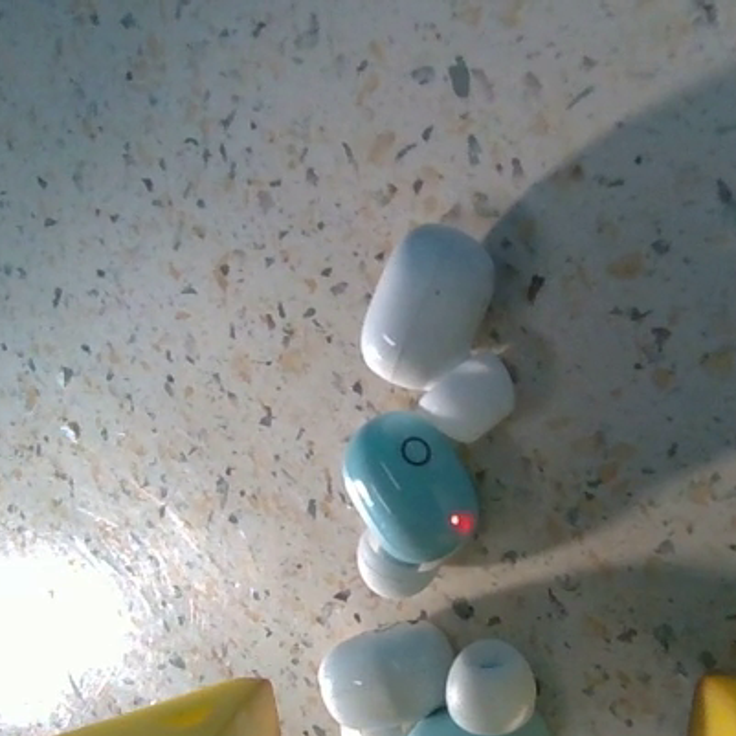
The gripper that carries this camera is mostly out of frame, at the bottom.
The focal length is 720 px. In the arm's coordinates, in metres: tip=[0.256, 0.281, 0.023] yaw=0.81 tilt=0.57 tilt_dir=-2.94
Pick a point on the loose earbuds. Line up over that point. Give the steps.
Loose earbuds: pixel (410, 492)
Going straight down, the gripper lands at: (484, 713)
Error right in the picture ≈ -0.011 m
Error up in the picture ≈ 0.029 m
Picture right, in the arm's axes = (cos(yaw), sin(yaw)) = (cos(0.81), sin(0.81)) = (0.689, 0.724)
Picture up, in the arm's axes = (-sin(yaw), cos(yaw)) = (-0.724, 0.689)
Move = error right × picture right + error up × picture up = -0.011 × (0.689, 0.724) + 0.029 × (-0.724, 0.689) = (-0.029, 0.012) m
New position = tip + move = (0.256, 0.281) + (-0.029, 0.012) = (0.227, 0.293) m
Distance to move = √((-0.029)² + 0.012²) = 0.031 m
Lined up to begin with (within 0.02 m)? 0.031 ≥ 0.02, so no
